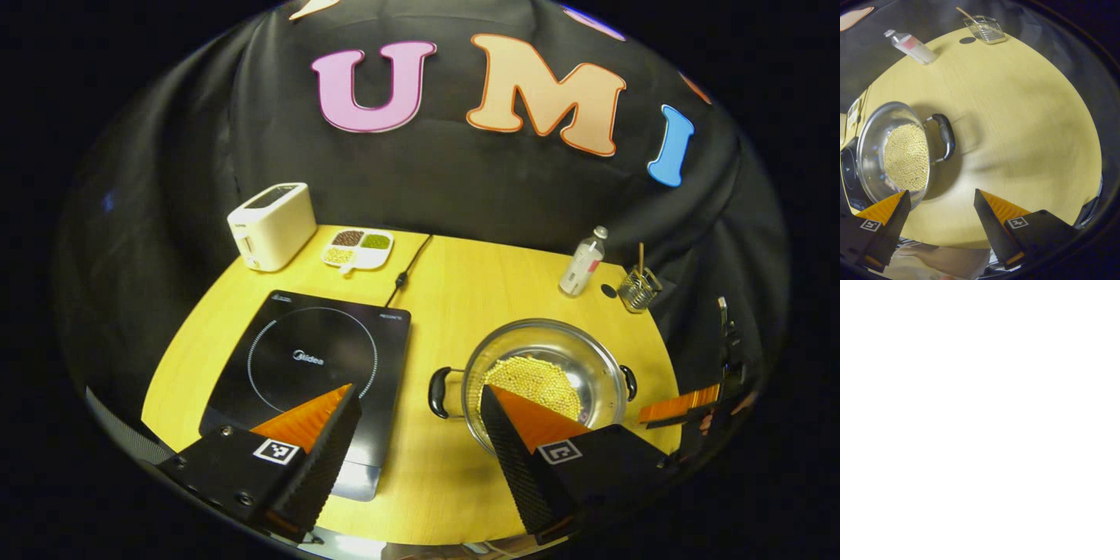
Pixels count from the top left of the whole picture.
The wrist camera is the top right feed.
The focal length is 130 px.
range to the pot near (874, 135) = 25cm.
d_depth(the spot at pixel (846, 119), the spot at pixel (974, 67)) = 17cm.
distance to the spot at pixel (859, 93) minus distance to the spot at pixel (1003, 167) = 17cm.
the spot at pixel (974, 127) observed depth = 23cm.
the spot at pixel (969, 124) depth value = 24cm.
sensor-to-spot at pixel (1018, 208) distance = 10cm.
